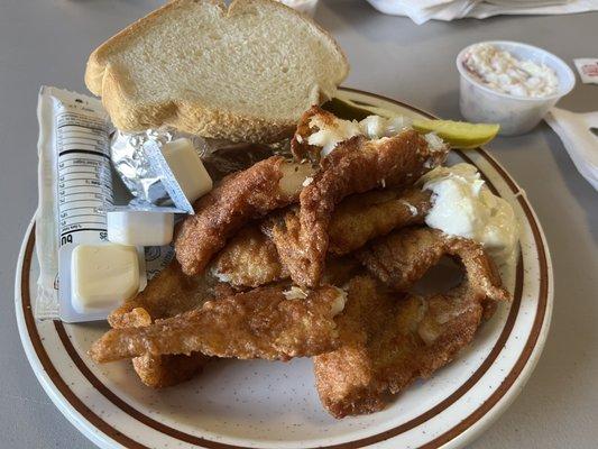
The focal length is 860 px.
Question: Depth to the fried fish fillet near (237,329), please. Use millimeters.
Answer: 378 mm

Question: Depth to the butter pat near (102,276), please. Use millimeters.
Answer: 412 mm

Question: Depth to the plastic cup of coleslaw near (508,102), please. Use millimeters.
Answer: 540 mm

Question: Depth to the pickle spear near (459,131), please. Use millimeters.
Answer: 487 mm

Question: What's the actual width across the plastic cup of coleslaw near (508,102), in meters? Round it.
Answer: 0.08 m

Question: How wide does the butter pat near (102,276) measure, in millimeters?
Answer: 33 mm

